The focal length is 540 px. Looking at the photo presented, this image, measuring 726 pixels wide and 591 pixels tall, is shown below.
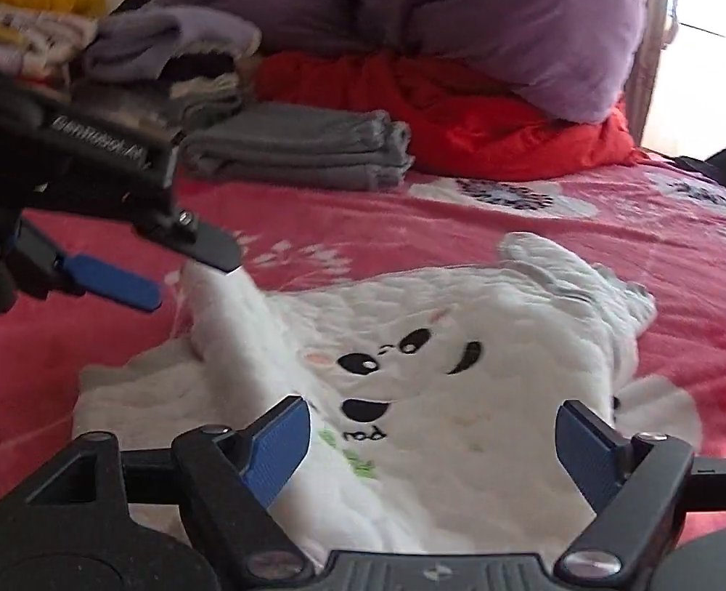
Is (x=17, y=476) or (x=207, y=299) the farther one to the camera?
(x=207, y=299)

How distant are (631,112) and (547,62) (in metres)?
1.602

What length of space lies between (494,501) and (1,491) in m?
0.241

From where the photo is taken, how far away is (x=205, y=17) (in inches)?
21.43

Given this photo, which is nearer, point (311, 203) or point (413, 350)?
point (413, 350)

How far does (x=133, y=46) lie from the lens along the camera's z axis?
0.548 m

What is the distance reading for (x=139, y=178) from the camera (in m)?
0.187

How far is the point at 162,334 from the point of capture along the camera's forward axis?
1.114 ft

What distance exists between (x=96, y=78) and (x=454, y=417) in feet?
1.976

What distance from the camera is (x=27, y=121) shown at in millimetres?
160

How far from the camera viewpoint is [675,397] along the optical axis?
313 mm

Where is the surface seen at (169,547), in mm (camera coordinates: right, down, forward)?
(-25, 31, 59)

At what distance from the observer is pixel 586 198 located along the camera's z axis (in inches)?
26.45

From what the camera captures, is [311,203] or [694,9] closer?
[311,203]

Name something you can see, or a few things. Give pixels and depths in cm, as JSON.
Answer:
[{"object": "red garment", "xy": [478, 123], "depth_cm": 67.6}, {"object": "sleeve", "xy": [236, 341], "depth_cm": 27.3}]

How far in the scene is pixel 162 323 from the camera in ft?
1.146

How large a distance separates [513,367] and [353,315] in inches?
4.48

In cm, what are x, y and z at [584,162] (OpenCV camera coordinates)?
(33.8, -20.6, 76.8)
